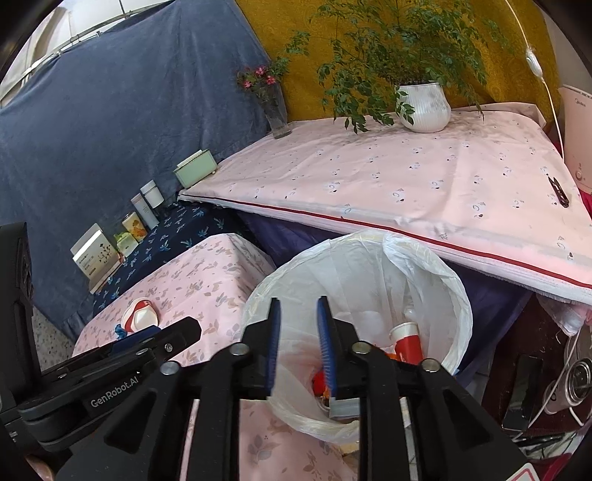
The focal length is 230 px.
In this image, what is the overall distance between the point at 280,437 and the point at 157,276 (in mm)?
475

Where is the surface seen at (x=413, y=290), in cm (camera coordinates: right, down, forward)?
(15.0, 5.4, 26.9)

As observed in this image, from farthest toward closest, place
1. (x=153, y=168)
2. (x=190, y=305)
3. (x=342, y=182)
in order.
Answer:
(x=153, y=168) → (x=342, y=182) → (x=190, y=305)

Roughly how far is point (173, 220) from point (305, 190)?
746 mm

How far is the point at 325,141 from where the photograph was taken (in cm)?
67.4

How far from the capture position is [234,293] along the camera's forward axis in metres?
0.342

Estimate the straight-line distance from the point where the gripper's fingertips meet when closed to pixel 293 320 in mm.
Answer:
218

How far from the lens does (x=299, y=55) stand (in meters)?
0.749

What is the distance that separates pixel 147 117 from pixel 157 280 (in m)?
0.846

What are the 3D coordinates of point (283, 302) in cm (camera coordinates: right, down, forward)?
(-2.0, 7.7, 32.1)

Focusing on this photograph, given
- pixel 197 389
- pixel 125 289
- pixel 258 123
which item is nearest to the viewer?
pixel 197 389

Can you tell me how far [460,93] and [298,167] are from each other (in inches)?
24.79

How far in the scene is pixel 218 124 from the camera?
1.018 metres

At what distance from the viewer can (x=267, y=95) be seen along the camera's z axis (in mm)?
924

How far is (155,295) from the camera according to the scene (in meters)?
0.429

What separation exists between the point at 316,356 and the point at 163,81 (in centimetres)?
126.4

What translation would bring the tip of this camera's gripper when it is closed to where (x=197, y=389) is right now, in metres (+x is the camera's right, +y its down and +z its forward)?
(-0.036, 0.013, -0.065)

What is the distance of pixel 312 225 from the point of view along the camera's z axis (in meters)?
0.389

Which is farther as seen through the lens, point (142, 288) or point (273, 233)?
point (273, 233)

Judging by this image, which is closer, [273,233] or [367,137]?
[367,137]

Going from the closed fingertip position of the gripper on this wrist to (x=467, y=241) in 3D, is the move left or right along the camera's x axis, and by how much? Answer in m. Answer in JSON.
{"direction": "right", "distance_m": 0.190}

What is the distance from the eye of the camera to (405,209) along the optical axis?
279mm

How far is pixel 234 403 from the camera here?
0.057 m

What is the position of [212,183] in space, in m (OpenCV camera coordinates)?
(-0.315, -0.240, 0.784)

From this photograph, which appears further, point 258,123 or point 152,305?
point 258,123

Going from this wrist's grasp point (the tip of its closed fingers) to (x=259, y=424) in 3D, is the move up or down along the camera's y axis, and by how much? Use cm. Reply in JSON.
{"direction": "down", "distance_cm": 13.4}

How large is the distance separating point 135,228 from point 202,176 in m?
0.403
